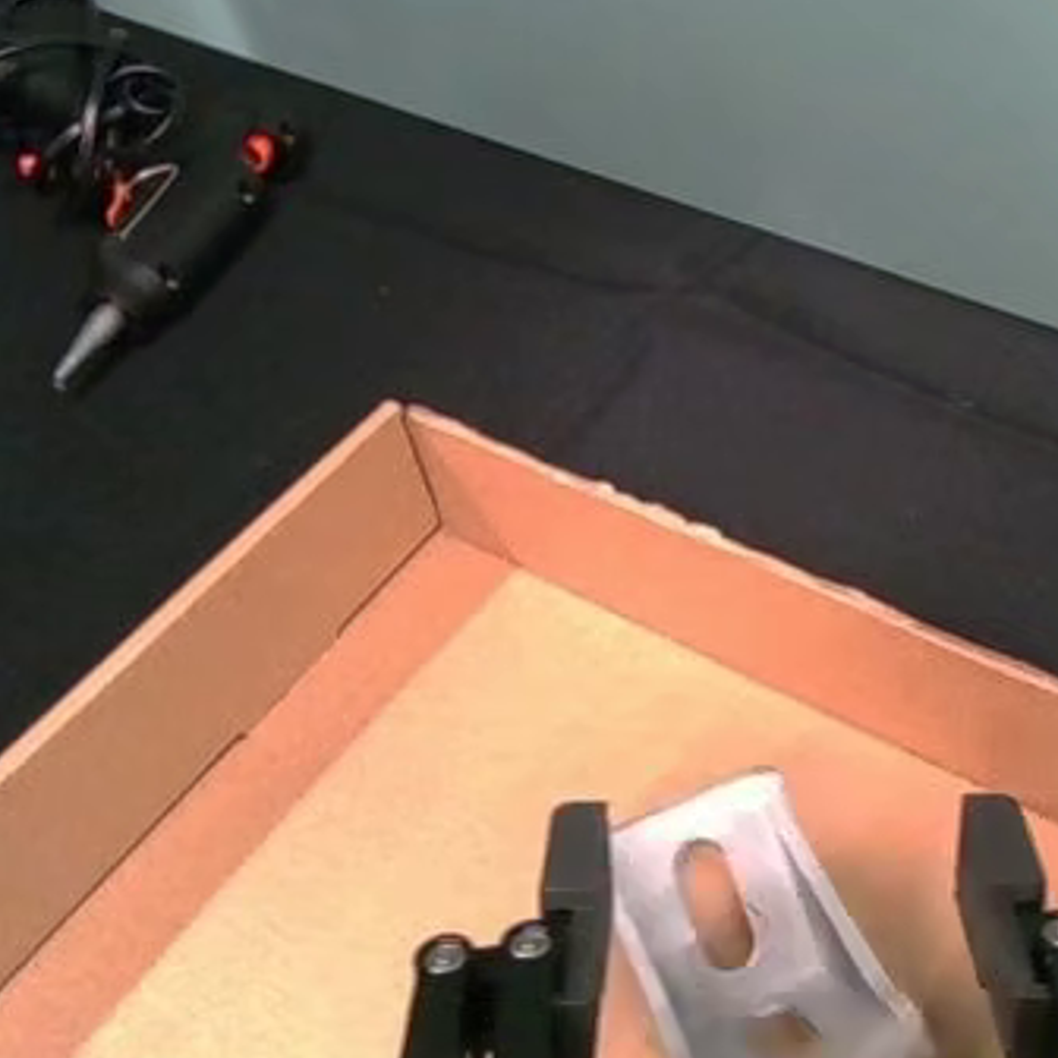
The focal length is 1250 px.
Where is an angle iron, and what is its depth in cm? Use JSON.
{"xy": [754, 958], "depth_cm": 20.3}
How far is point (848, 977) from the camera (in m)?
0.188
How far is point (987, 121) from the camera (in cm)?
63.5
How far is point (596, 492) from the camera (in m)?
0.255
